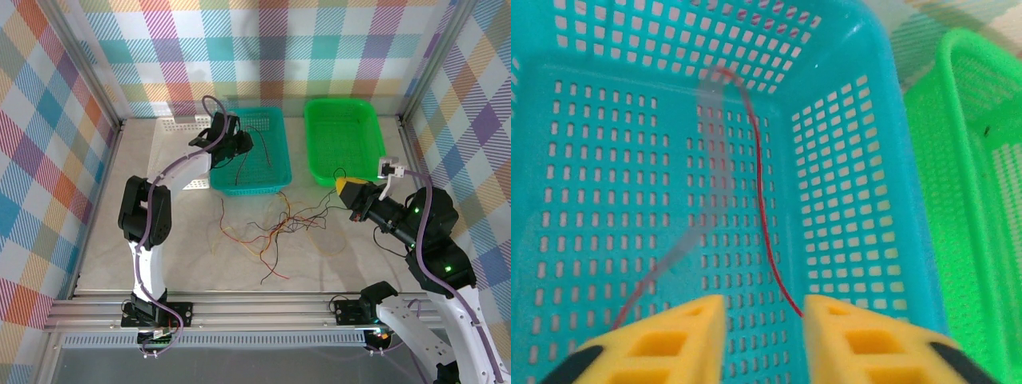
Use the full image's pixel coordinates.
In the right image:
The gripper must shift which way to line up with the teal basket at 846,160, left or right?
Right

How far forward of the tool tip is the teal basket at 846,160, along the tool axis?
15.2 centimetres

